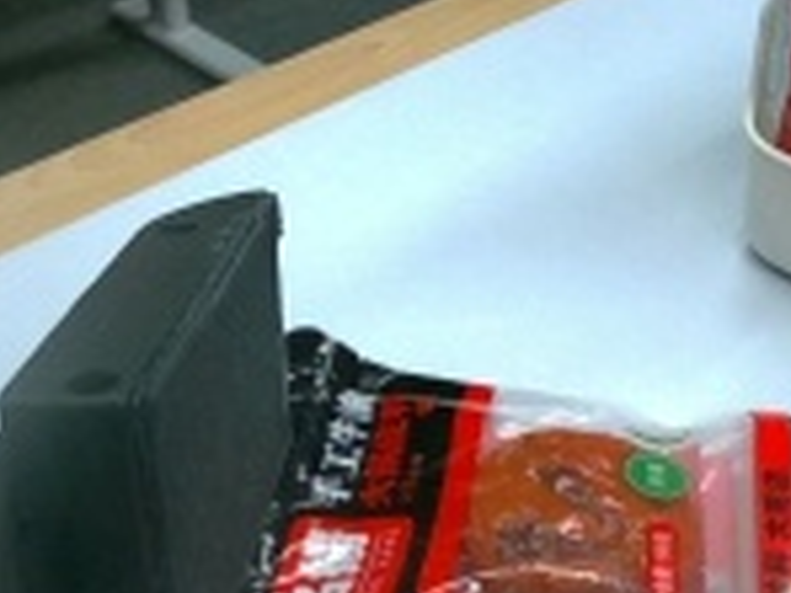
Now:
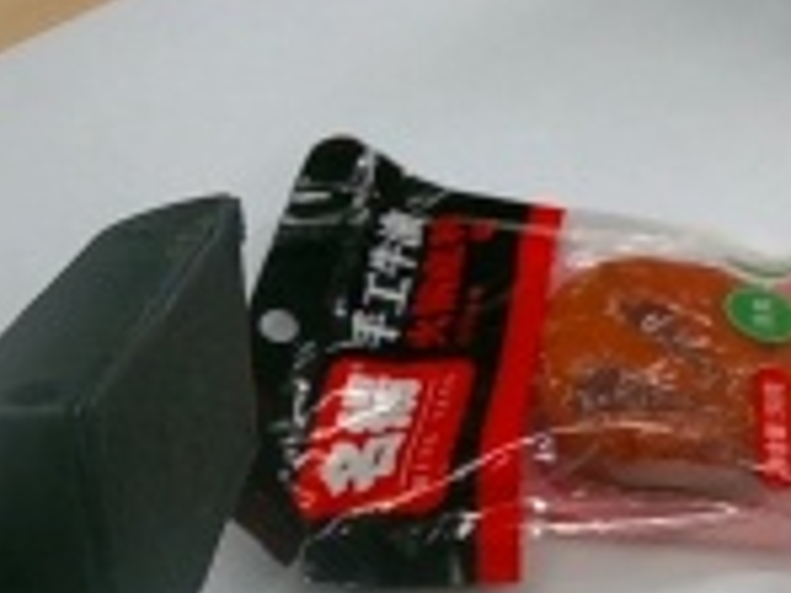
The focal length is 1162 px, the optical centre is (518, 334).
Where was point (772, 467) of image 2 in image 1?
out of view
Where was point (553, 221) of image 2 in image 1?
[484, 398]
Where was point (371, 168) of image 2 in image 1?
[330, 354]
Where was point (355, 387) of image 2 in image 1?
[313, 540]
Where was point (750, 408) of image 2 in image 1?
[643, 555]
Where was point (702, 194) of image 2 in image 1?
[615, 374]
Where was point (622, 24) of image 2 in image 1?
[550, 226]
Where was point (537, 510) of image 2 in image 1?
out of view
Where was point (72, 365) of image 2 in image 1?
on the gripper
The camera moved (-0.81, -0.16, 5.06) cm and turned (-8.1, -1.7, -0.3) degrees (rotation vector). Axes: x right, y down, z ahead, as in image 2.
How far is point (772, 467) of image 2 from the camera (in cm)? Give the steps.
Match in image 1: out of view, so can't triangulate
Depth ≈ 22.2 cm
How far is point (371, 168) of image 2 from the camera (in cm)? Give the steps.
Match in image 1: (330, 354)
Lens distortion: small
With the camera's turn undone = (330, 354) rotated by (8.1, 1.7, 0.3) degrees = (364, 188)
Parallax in y = 188 − 168 = 20 px
Pixels from centre = 188 − 334 = -146 px
Depth = (focal length × move down − pixels from centre × move ahead) / parallax = (1162 × (-0.16) − (-146) × 5.06) / 20 = (-185.92 − (-738.76)) / 20 = 552.84 / 20 = 27.6 cm
